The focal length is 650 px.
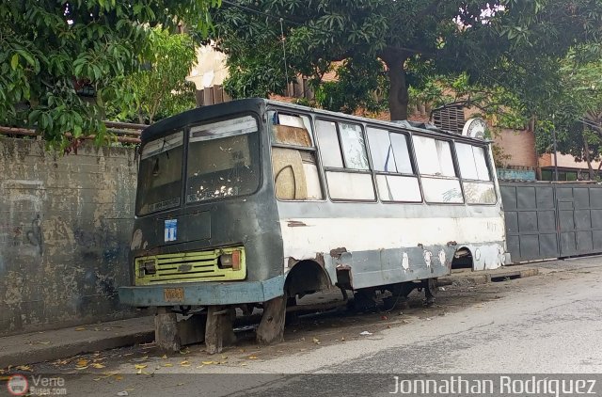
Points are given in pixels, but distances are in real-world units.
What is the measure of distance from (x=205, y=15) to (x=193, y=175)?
1.89 meters

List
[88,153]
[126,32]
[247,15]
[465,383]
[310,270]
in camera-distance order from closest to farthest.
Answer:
[465,383] < [126,32] < [310,270] < [88,153] < [247,15]

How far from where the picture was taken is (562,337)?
741 cm

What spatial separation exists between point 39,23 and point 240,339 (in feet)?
14.9

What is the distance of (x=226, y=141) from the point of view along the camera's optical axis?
7.72m

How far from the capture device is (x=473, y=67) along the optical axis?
13.6 meters

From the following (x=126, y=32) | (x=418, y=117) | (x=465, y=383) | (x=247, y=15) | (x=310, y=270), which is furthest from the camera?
(x=418, y=117)

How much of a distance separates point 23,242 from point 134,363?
307 cm

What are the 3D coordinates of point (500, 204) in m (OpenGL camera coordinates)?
(3.75, -0.11, -12.17)

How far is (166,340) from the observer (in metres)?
7.70

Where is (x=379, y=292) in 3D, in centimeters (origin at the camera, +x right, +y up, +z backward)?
(143, -170, -1177)

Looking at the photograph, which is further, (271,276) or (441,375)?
(271,276)

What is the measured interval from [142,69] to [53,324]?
399cm

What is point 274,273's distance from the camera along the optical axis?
23.6 feet

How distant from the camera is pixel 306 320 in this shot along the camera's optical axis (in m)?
10.3

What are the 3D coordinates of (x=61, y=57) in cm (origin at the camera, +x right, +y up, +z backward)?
(-229, 135, -621)

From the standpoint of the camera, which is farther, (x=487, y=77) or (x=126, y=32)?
(x=487, y=77)

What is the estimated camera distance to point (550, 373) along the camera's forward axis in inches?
228

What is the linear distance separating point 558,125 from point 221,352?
21088 millimetres

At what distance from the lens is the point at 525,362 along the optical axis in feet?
20.4

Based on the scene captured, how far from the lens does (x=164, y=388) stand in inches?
235

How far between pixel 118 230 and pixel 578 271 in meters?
11.6

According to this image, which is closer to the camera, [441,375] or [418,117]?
[441,375]
